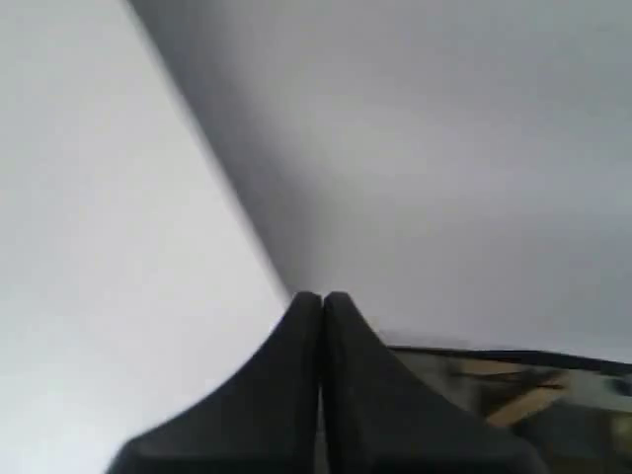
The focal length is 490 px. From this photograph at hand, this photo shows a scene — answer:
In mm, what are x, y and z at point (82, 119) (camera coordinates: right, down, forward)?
(-199, -84, 421)

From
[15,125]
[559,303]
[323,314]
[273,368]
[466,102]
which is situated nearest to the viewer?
[273,368]

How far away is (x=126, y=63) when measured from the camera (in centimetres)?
46.9

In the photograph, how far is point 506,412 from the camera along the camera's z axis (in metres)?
1.85

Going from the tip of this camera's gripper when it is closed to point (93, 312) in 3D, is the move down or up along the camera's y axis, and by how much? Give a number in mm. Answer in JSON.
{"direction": "down", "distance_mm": 47}

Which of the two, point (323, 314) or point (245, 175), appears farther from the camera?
point (245, 175)

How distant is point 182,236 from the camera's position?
516mm

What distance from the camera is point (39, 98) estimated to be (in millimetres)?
389

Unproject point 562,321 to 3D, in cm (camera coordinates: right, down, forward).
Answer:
(32.5, 13.6, 64.4)

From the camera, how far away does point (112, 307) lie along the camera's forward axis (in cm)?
43.4

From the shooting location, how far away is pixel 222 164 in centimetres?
68.2

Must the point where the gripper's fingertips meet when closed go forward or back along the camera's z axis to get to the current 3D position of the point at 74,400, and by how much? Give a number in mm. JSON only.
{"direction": "forward", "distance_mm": 278}

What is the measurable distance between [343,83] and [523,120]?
19.9cm

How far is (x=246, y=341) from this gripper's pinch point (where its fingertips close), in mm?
507

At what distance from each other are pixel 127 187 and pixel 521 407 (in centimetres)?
183.5

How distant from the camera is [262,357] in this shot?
0.276 feet

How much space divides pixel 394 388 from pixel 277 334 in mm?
27

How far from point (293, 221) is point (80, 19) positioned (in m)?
0.36

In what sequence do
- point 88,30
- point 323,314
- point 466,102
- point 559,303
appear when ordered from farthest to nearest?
point 559,303, point 466,102, point 88,30, point 323,314

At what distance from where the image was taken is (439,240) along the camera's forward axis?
2.079ft

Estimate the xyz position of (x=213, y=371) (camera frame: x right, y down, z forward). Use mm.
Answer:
(-113, 173, 549)

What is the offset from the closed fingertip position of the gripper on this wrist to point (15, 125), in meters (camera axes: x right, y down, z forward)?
(-0.227, -0.103, 0.249)

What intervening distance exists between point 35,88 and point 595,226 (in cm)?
57.6

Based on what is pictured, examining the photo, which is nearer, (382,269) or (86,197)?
(86,197)

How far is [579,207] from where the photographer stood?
0.55 meters

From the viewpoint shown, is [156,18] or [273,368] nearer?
[273,368]

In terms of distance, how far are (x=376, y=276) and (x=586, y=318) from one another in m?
0.27
